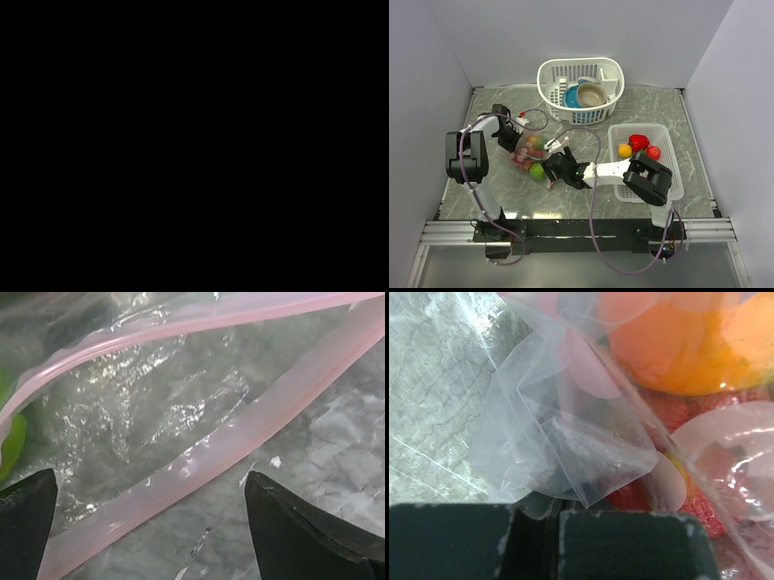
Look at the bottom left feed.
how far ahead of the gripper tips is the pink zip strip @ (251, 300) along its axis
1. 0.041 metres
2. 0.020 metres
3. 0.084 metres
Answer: 3
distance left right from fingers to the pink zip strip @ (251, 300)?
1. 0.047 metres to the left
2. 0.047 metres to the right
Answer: 2
